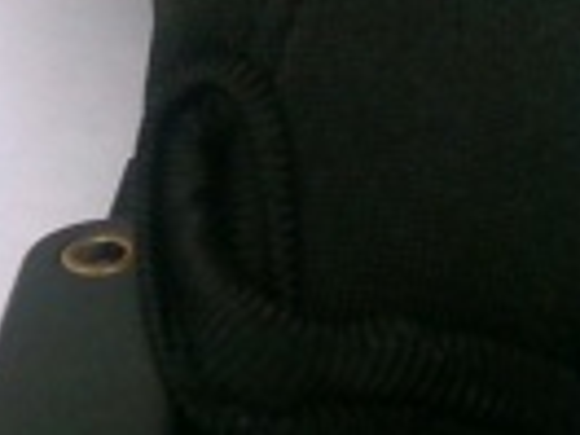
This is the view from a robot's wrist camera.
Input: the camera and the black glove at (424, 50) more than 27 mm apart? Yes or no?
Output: Yes.
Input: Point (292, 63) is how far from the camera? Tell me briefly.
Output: Around 68 mm.
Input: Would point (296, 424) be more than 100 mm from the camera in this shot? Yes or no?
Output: No.
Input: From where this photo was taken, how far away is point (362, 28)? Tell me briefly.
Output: Somewhere near 67 mm.
